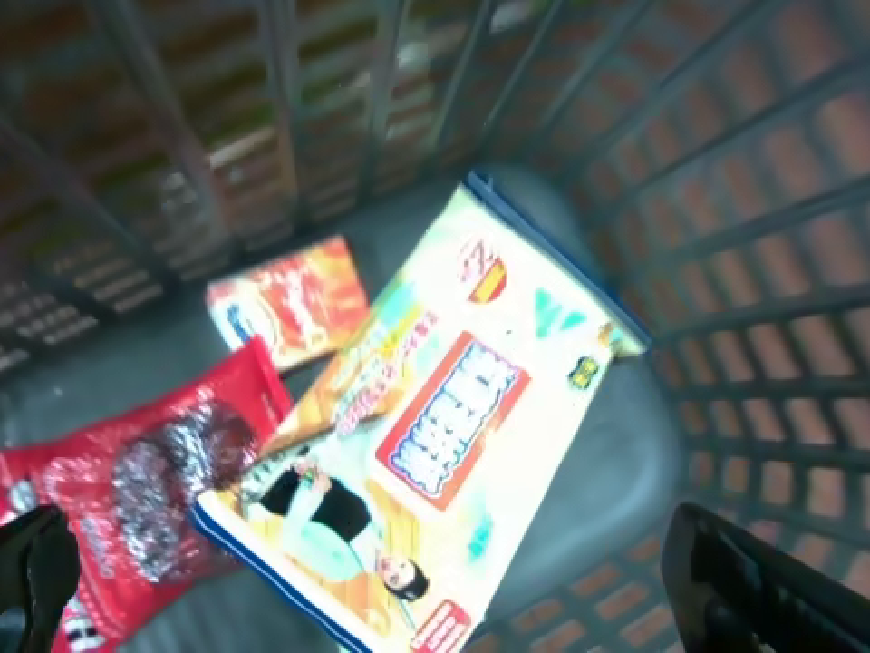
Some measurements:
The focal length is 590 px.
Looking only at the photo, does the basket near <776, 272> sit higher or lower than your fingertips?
Higher.
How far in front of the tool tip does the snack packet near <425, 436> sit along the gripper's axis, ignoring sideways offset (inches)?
6.3 inches forward.
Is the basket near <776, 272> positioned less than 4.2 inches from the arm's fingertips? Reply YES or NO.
NO.
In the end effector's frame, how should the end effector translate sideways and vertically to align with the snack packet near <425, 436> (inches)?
1.0 inches right; 3.9 inches down.
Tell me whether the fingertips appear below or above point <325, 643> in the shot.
Above.
